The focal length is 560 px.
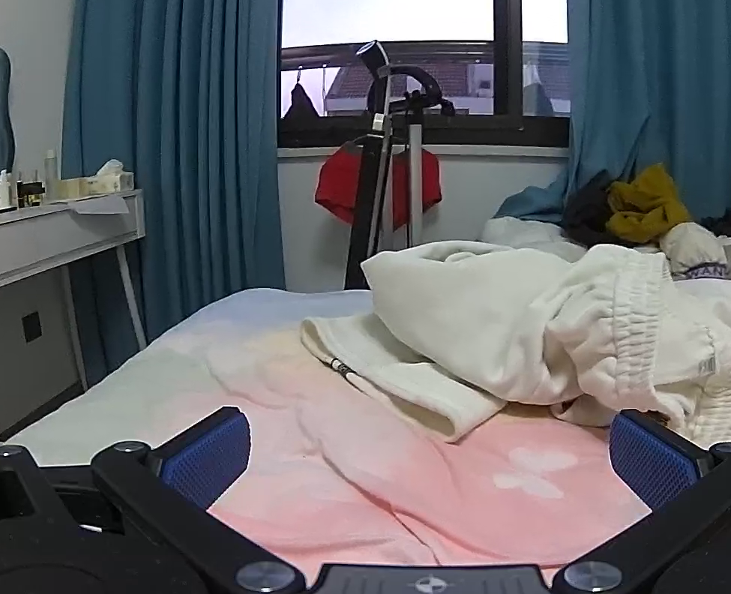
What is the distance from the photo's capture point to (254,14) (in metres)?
1.74

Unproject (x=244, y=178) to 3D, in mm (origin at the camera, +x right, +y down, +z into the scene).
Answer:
(-424, -404, 1891)

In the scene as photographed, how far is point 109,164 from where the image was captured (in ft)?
5.88

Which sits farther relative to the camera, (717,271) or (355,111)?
(355,111)

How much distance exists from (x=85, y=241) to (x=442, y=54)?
1391mm

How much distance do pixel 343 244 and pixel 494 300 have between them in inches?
57.56

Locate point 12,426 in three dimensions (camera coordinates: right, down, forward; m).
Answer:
(-1.279, 0.464, 1.685)

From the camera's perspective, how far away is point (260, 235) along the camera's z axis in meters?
1.94

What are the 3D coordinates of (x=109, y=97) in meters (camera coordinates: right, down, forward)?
(-1.008, -0.751, 1.907)

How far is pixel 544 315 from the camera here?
492 millimetres

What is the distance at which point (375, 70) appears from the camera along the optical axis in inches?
59.06

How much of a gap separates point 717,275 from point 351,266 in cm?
88.1

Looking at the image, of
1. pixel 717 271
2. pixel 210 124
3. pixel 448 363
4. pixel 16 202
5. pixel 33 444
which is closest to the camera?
pixel 33 444

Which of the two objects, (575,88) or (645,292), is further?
(575,88)

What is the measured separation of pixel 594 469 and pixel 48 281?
2057mm

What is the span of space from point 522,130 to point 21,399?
80.10 inches

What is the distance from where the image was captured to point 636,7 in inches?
58.19

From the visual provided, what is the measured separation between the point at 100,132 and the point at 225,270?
2.488 ft

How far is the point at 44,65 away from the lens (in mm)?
1760

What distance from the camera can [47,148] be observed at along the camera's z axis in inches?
73.17

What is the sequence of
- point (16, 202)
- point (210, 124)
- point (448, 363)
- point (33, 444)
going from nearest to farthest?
point (33, 444) → point (448, 363) → point (16, 202) → point (210, 124)

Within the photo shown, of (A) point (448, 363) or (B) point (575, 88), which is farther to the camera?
(B) point (575, 88)

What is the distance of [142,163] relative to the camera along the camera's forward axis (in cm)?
194.3
